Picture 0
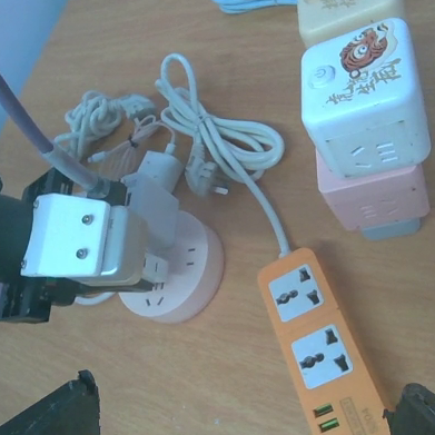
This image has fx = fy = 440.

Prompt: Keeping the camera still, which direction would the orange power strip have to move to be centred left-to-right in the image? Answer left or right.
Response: Left

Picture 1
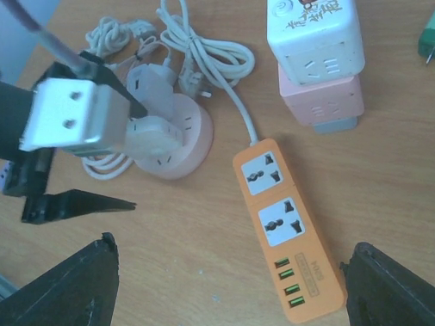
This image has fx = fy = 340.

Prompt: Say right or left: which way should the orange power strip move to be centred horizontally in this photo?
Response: Left

